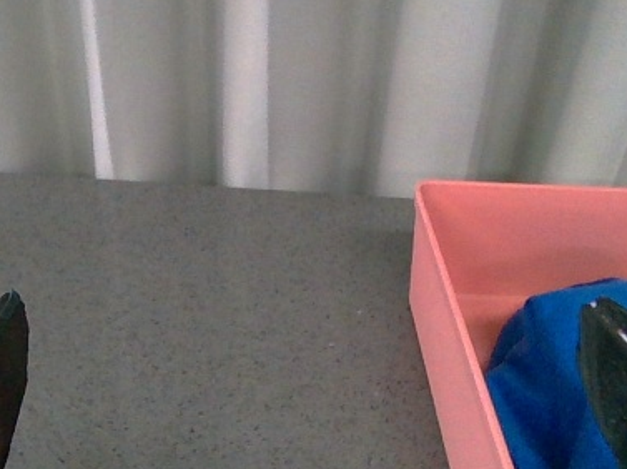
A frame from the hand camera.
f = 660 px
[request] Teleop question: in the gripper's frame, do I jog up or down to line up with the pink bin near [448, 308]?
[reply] Down
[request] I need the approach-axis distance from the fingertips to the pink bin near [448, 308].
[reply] Roughly 20.9cm
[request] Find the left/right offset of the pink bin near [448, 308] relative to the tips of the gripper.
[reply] Right 11.1cm
